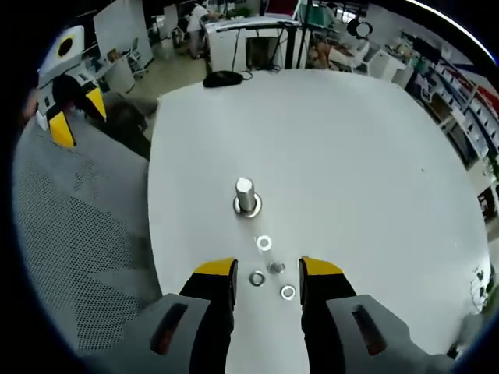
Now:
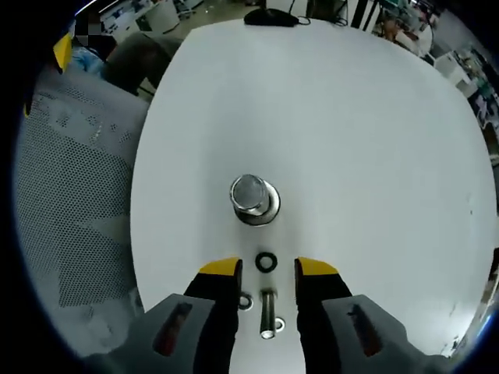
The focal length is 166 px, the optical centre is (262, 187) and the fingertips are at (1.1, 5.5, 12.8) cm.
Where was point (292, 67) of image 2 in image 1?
[248, 116]
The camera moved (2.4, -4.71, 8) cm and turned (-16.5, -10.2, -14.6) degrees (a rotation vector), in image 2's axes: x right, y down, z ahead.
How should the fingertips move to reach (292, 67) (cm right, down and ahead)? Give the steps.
Same point in image 1: (248, 116)
Lens distortion: too large to triangulate
Depth ≈ 17.8 cm
Right of the camera ≈ 4.1 cm
Down from the camera ≈ -16.3 cm
From the fingertips = (right, down, depth) - fingertips = (4.1, -16.3, 17.8) - (1.1, 5.5, 12.8) = (3.0, -21.8, 5.0) cm
Would closing now pinch that exact spot? no
